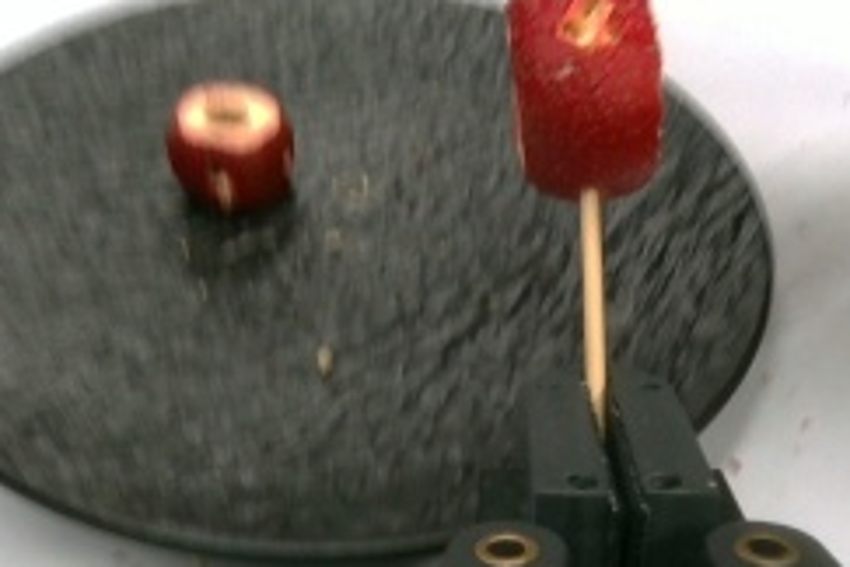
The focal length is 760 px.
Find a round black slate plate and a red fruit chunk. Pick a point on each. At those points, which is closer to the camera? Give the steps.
Round black slate plate: at (103, 362), depth: about 15.3 cm
Red fruit chunk: at (582, 33), depth: about 9.5 cm
Comparison: 9.5 < 15.3
Closer: red fruit chunk
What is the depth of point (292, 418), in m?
0.153
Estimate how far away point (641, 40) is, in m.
0.096
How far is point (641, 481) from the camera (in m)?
0.079
